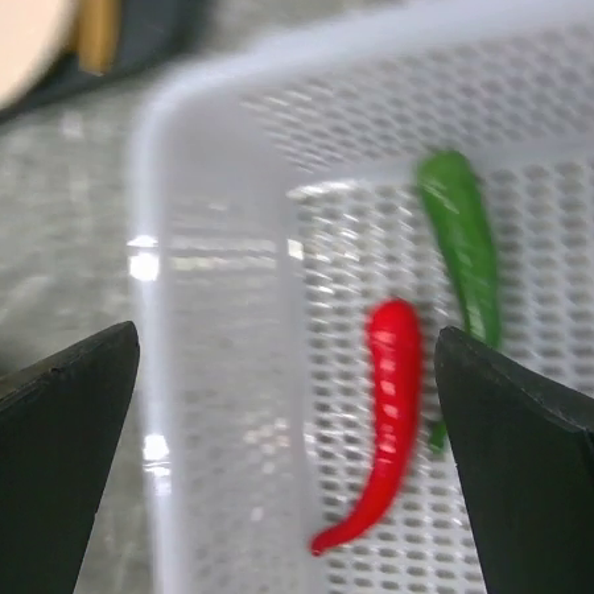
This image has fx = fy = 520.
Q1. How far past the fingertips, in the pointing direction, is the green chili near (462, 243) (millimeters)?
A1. approximately 95mm

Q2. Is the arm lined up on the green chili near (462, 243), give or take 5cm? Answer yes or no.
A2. no

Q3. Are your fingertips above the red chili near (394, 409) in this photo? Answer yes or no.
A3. yes

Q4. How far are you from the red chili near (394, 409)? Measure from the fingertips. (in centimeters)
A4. approximately 14.0cm

